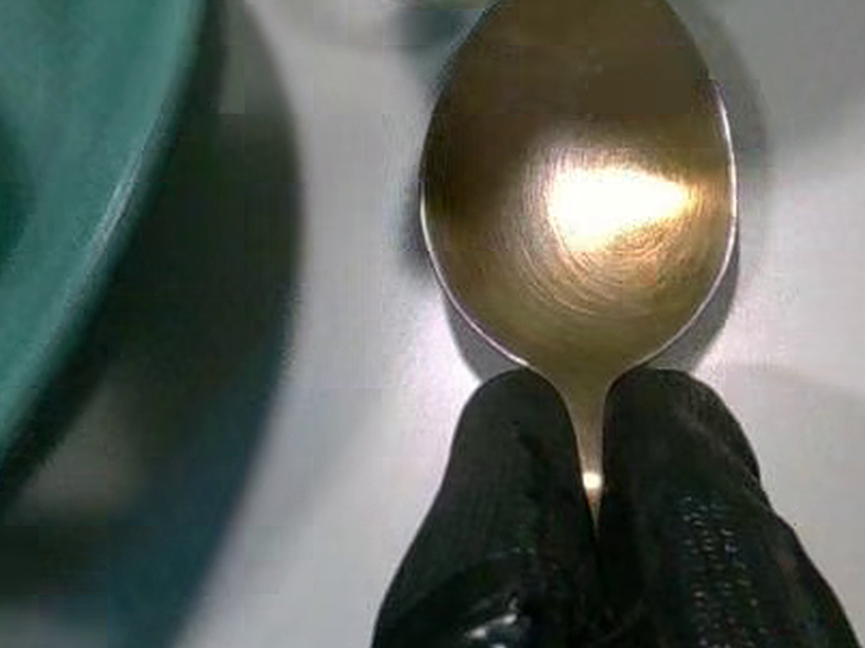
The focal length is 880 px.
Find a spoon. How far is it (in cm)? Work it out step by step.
Position in the image: (578, 155)
Edges: (425, 139), (711, 293)
Size in the image = sqrt((711 - 425)**2 + (293 - 139)**2) = 325 px
True size ~ 4.2 cm
Distance = focal length * true size / size in the image = 880 * 4.2 / 325 = 11.4 cm
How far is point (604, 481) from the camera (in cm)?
9.5
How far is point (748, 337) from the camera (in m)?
0.112
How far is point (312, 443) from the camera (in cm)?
11.1
